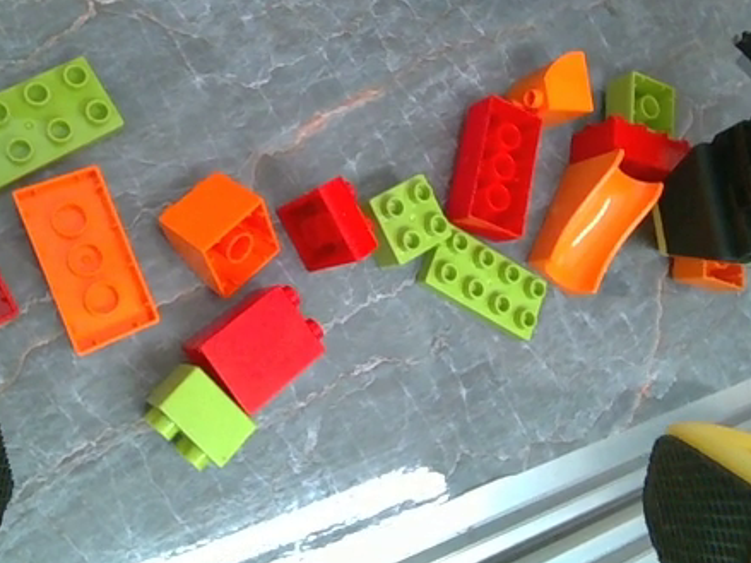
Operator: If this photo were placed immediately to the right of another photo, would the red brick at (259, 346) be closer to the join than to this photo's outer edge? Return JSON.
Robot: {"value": "yes"}
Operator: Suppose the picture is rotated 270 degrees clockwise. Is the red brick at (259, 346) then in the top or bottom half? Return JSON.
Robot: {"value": "bottom"}
